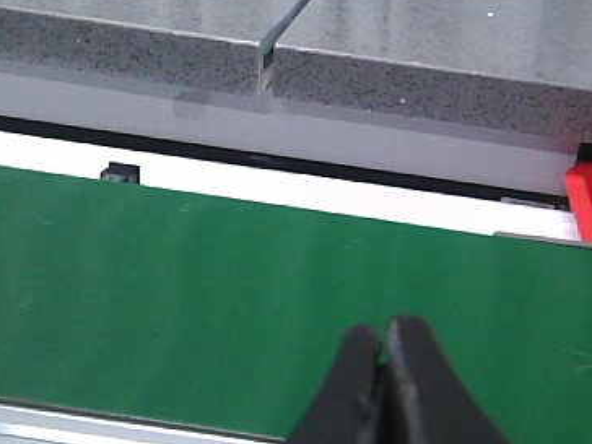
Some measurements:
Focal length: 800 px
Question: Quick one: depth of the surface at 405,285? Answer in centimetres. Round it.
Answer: 34

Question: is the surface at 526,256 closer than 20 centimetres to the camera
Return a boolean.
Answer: false

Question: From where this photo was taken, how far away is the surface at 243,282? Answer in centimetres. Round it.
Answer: 33

